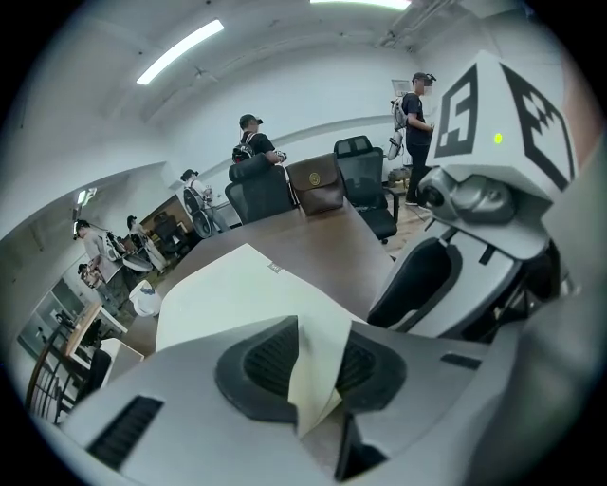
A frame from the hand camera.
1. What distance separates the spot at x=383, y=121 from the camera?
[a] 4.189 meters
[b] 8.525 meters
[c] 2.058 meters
[c] 2.058 meters
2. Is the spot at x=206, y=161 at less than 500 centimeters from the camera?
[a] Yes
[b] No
[a] Yes
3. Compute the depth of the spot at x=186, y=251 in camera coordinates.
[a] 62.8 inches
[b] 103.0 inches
[b] 103.0 inches
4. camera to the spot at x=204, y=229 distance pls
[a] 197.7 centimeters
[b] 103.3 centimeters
[a] 197.7 centimeters
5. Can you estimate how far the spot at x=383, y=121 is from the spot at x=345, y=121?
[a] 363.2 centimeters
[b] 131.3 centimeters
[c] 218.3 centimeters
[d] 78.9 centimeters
[d] 78.9 centimeters
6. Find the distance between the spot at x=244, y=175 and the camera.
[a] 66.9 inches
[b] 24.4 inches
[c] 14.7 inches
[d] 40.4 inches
[d] 40.4 inches
